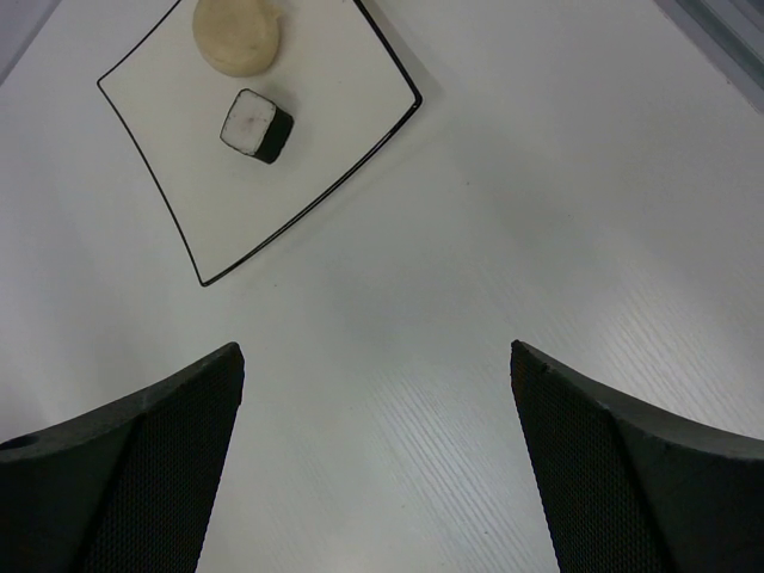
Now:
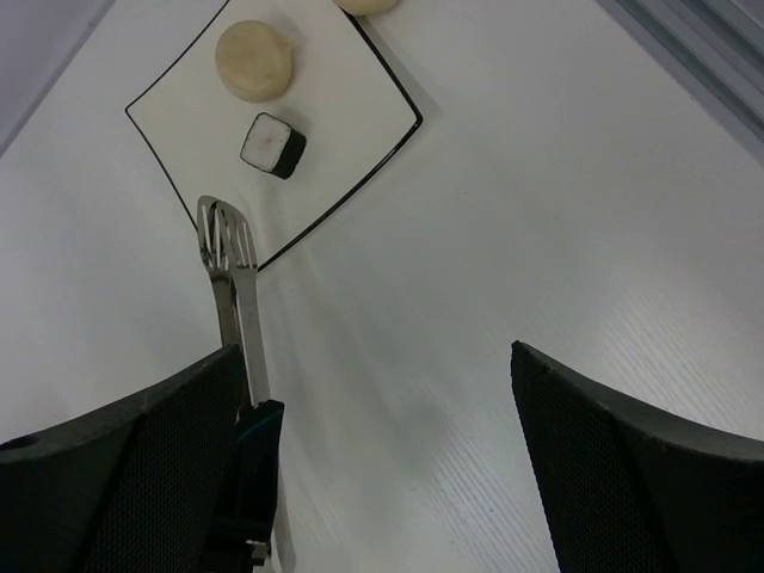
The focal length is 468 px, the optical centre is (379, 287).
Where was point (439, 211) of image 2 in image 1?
[438, 204]
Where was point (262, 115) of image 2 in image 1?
[244, 91]
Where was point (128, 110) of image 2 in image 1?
[100, 83]
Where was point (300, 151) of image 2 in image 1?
[286, 132]
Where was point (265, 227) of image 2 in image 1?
[248, 216]
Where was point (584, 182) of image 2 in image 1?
[601, 175]
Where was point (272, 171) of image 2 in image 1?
[255, 154]
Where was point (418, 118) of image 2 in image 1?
[417, 99]
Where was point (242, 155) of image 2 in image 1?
[223, 136]
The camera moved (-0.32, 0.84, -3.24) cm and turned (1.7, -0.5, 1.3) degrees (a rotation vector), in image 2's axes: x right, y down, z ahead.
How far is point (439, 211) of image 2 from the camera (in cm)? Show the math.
Match in image 1: (438, 204)
Lens distortion: small
Corrected for the turn = (438, 204) rotated by (-1.7, 0.5, -1.3) degrees = (440, 217)
Parallax in y = 217 - 211 = 6 px, too small to triangulate
Estimated depth ≈ 34.6 cm
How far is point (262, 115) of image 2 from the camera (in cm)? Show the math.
Match in image 1: (244, 91)
Lens distortion: small
Corrected for the turn = (244, 91) rotated by (-1.7, 0.5, -1.3) degrees = (246, 111)
Parallax in x = 246 - 262 = -16 px
Pixels from centre = 246 - 379 = -133 px
Depth = (focal length * move right - pixels from centre * move ahead) / parallax = (468 * (-0.32) - (-133) * (-3.24)) / (-16) = (-149.76 - 430.92) / (-16) = -580.68 / (-16) = 36.3 cm
